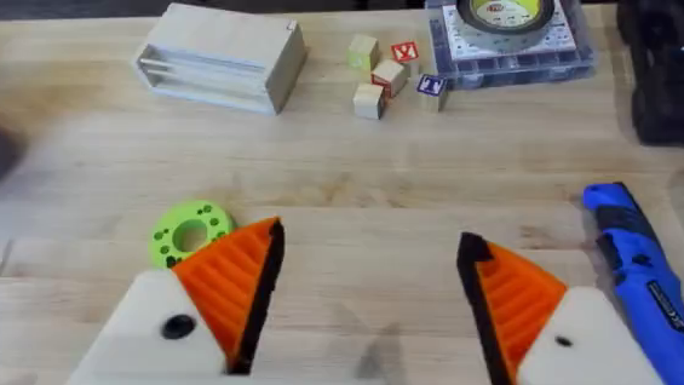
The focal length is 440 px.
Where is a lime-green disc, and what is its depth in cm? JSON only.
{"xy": [191, 230], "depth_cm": 48.7}
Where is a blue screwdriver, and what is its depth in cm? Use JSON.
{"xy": [645, 285], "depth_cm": 38.9}
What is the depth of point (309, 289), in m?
0.45
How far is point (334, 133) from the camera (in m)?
0.54
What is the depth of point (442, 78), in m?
0.52
